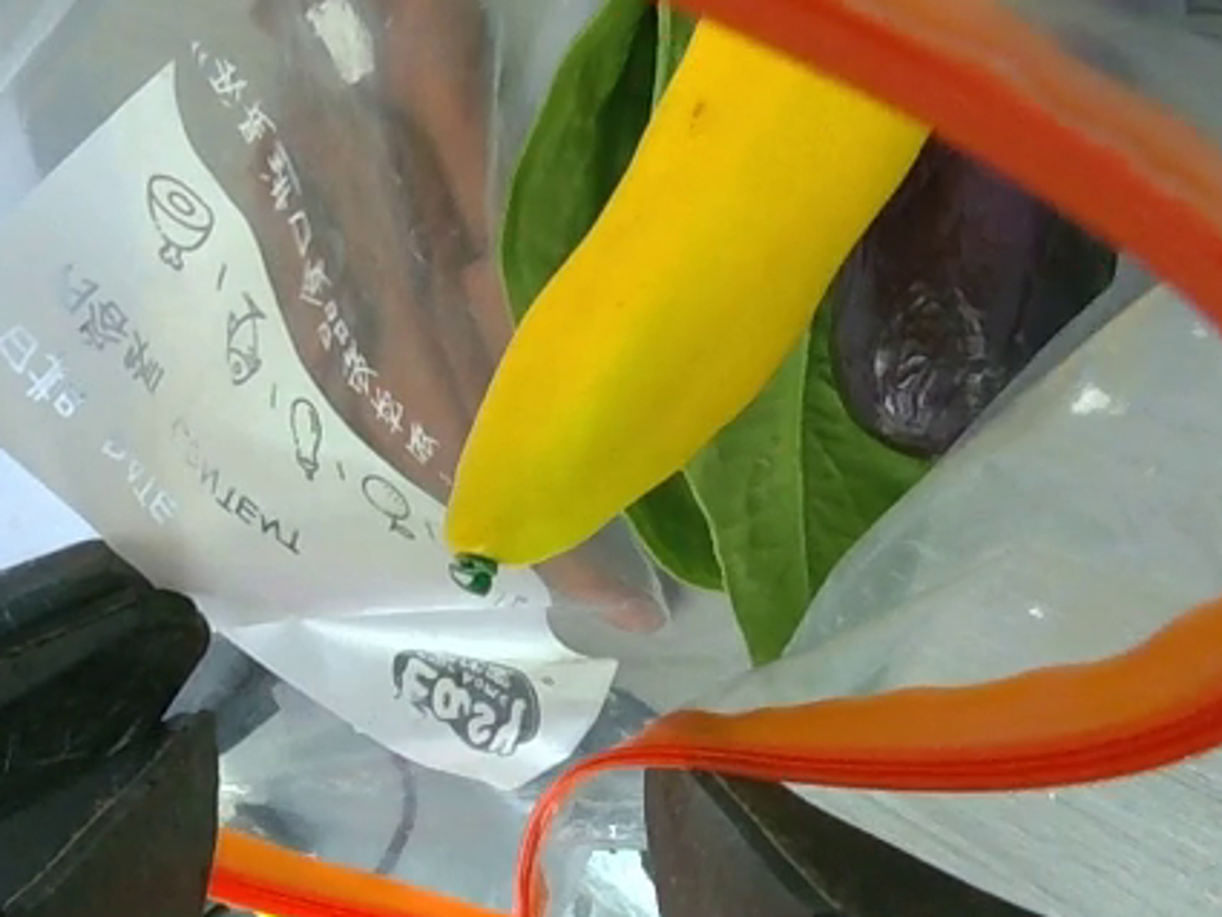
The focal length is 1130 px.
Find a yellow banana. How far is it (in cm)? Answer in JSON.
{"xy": [763, 168], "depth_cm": 15.9}
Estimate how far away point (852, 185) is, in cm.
16.6
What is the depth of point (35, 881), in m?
0.088
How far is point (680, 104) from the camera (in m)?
0.162
